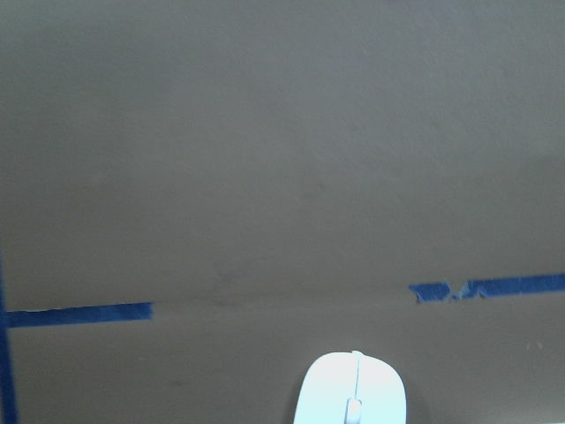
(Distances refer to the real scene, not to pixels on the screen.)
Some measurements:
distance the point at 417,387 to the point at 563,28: 0.21 m
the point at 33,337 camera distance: 0.24 m
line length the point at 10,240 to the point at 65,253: 0.03 m
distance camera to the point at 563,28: 0.21 m
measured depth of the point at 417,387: 0.23 m
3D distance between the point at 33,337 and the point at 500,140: 0.28 m
